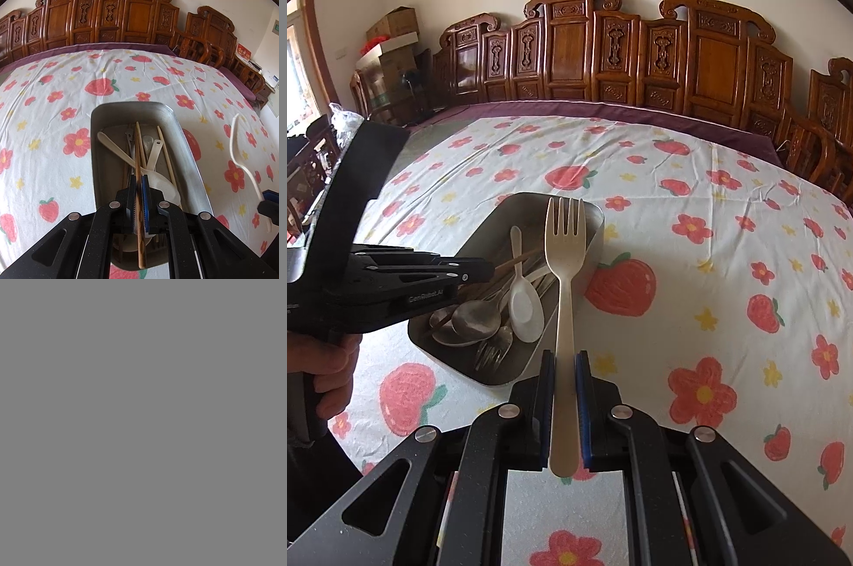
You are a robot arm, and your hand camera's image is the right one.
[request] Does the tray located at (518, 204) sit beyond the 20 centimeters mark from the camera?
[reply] Yes
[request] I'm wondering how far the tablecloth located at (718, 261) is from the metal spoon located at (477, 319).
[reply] About 27.4 centimeters
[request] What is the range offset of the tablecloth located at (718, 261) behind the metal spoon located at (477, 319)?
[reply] About 6.0 centimeters
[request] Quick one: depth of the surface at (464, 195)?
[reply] About 41.2 centimeters
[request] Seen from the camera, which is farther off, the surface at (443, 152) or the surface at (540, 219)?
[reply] The surface at (443, 152)
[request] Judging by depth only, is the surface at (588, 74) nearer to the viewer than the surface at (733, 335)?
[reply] No
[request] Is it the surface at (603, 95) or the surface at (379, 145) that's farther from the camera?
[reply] The surface at (603, 95)
